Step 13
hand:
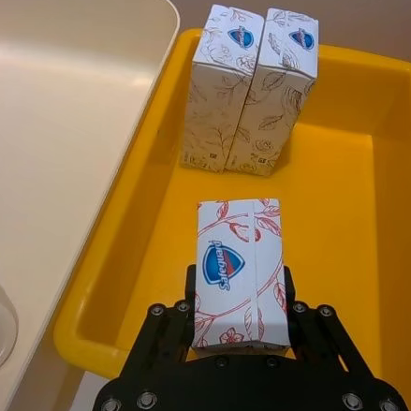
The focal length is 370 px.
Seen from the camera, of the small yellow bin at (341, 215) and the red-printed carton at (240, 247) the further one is the small yellow bin.
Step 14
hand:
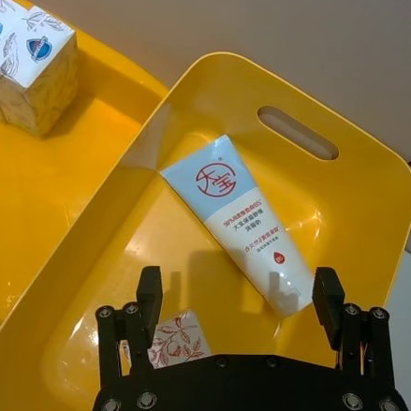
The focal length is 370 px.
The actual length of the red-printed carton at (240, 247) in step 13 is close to 2 in.
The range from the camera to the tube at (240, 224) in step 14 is 14 in.
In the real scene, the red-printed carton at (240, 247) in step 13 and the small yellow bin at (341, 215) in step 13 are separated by 6 in, point to point.
